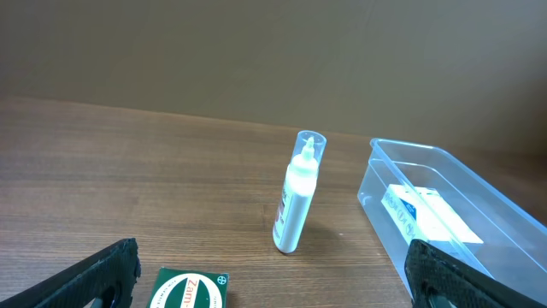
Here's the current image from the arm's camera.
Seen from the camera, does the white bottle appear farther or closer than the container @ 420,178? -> closer
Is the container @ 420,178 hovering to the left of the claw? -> no
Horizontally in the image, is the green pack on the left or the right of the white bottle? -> left
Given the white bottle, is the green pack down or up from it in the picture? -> down
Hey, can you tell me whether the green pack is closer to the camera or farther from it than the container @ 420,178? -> closer
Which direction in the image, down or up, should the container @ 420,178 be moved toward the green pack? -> down
